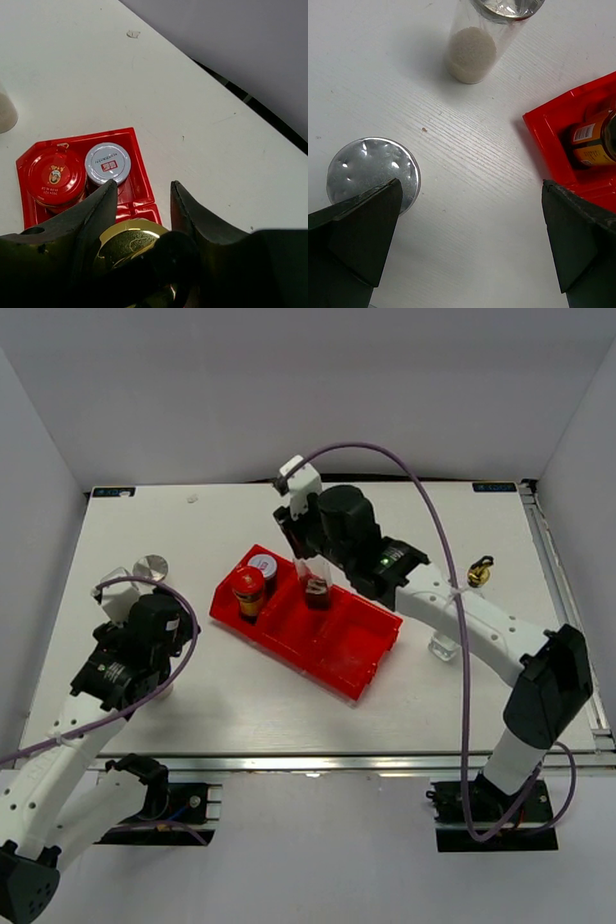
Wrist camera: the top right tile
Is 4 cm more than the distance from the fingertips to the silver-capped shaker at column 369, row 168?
Nope.
